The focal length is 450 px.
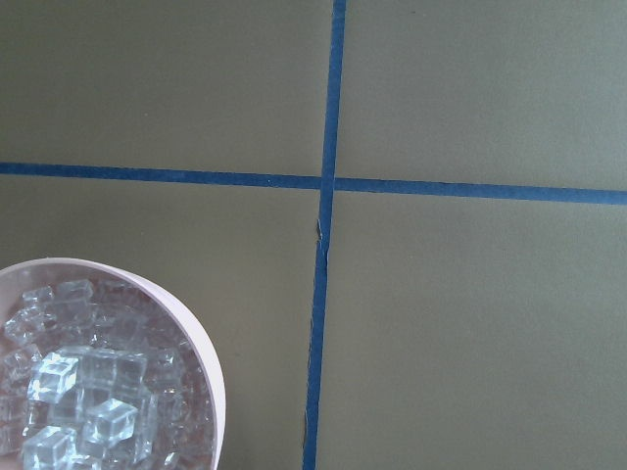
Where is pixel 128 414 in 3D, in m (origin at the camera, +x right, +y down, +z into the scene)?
(-0.128, 0.125, 0.311)

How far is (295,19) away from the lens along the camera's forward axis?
35.9 centimetres

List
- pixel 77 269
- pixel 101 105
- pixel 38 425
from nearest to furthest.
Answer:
pixel 77 269 → pixel 38 425 → pixel 101 105

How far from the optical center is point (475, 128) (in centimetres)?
34.3

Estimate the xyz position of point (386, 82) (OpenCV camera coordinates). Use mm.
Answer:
(55, -117, 351)

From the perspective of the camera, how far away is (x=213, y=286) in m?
0.364

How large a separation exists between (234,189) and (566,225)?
25.4cm

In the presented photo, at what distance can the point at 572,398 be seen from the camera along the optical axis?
33.4cm

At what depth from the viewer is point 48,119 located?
382 mm

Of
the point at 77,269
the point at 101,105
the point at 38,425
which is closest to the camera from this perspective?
the point at 77,269

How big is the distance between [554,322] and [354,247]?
158mm

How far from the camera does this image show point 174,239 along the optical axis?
1.208 feet

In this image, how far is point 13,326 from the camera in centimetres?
32.5

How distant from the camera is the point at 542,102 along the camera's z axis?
1.108 ft

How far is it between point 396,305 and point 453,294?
43 millimetres

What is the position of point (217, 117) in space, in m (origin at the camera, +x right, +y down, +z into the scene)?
(-0.079, -0.094, 0.365)

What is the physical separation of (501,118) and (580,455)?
0.842 ft

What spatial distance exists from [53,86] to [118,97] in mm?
59

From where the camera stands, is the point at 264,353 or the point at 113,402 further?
the point at 264,353

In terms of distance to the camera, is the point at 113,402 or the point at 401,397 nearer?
the point at 113,402

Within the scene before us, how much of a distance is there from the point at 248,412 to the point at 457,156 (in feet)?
0.846

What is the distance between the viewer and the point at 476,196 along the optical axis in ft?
1.123

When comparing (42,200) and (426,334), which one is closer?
(426,334)
